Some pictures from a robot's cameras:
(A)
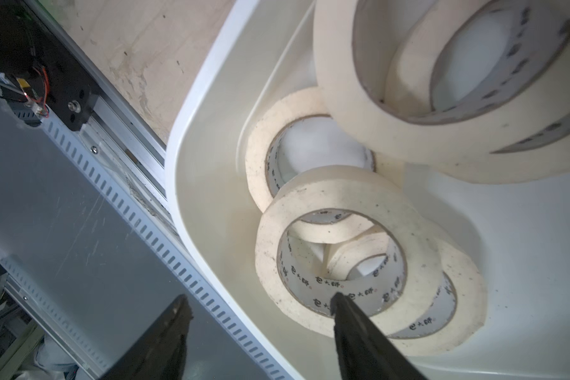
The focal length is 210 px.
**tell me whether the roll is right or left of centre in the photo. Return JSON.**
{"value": "right"}

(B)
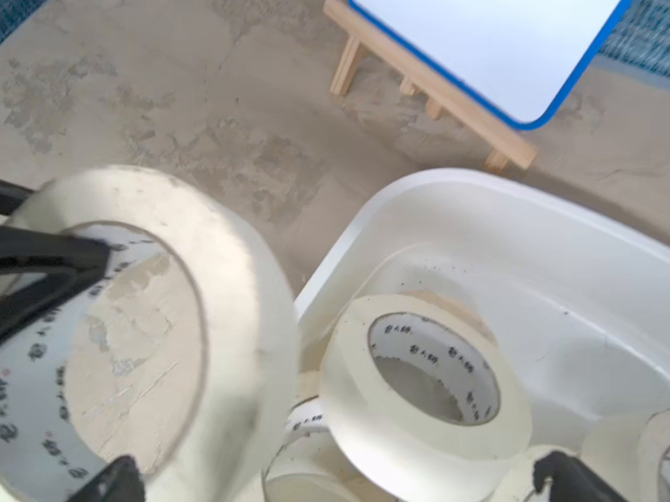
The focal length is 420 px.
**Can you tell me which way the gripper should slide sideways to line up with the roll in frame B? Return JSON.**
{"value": "right"}

